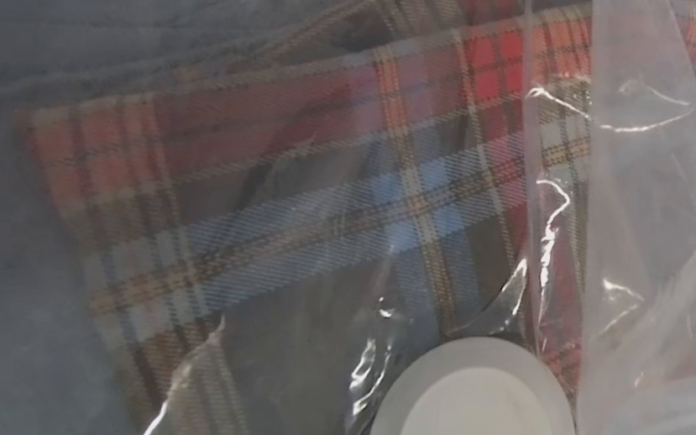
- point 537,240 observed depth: 17.4 centimeters.
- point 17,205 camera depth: 15.4 centimeters.
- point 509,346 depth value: 16.7 centimeters.
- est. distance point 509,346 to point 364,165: 6.5 centimeters.
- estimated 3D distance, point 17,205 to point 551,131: 13.5 centimeters.
